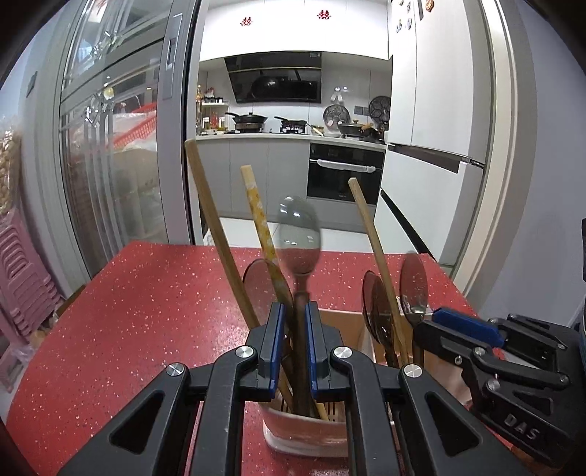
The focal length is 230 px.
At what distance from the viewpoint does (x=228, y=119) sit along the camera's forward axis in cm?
200.1

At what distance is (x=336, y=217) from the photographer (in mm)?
1943

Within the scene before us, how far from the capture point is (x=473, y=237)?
1.218ft

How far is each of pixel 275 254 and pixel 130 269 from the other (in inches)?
16.71

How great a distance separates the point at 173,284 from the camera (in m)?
0.36

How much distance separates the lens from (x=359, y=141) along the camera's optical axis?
160.6 cm

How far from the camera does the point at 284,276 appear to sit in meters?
0.13

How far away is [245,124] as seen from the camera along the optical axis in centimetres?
182.6

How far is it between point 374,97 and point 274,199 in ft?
4.78

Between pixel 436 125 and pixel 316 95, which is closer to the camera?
pixel 436 125

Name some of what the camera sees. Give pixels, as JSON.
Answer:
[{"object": "dark handle", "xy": [301, 348]}]

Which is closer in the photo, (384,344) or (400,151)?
(384,344)

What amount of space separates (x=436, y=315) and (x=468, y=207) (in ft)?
1.52

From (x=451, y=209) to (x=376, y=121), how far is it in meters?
1.87

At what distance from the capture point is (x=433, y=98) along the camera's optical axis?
0.51 metres

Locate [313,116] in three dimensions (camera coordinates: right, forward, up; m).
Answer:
(0.178, 1.988, 1.336)

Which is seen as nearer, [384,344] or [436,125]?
[384,344]

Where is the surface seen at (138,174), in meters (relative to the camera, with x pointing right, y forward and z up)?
(-0.480, 0.541, 0.229)
